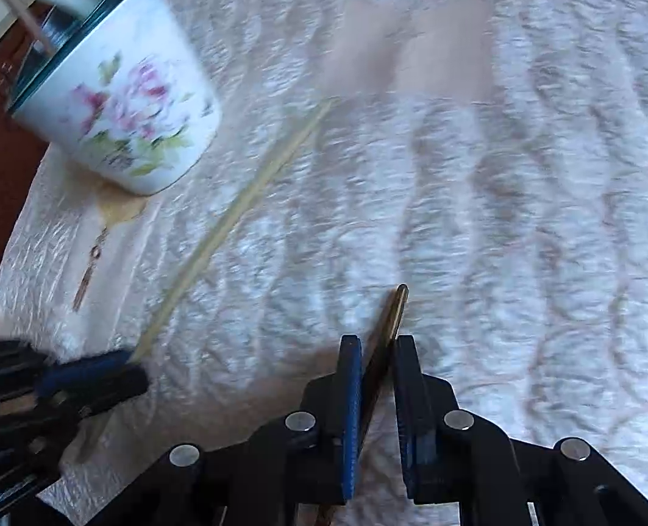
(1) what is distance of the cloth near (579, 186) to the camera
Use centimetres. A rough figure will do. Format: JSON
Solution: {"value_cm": 12}
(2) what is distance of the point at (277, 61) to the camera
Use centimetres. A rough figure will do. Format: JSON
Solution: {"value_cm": 23}
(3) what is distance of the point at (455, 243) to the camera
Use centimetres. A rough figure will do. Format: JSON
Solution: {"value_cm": 13}
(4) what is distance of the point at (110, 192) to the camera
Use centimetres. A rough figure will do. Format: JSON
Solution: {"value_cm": 25}
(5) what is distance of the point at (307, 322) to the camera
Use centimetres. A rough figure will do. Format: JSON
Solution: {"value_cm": 15}
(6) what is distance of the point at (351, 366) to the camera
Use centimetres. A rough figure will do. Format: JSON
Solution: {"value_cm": 10}
